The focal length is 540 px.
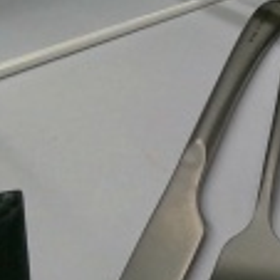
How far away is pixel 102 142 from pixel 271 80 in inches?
3.04

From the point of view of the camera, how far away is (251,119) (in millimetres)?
218

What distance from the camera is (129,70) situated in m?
0.263

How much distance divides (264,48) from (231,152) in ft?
0.211

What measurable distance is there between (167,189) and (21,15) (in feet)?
0.571

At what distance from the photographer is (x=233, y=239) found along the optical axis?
178 mm

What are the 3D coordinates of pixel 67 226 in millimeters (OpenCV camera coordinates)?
(-26, 32, 204)

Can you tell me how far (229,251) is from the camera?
0.175 meters

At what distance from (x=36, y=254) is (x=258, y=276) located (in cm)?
8.1

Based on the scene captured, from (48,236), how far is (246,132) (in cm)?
8.5

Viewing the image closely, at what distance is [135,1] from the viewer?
0.309 meters

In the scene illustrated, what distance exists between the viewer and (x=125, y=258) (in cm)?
18.6

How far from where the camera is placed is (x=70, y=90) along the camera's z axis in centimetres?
26.5

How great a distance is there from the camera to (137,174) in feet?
0.699

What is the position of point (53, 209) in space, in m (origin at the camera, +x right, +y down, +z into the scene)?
(-0.032, 0.027, 0.212)

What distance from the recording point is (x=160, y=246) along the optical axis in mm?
184

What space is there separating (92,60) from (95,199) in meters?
0.093

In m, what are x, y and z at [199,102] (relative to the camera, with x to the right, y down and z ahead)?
(0.026, -0.016, 0.234)
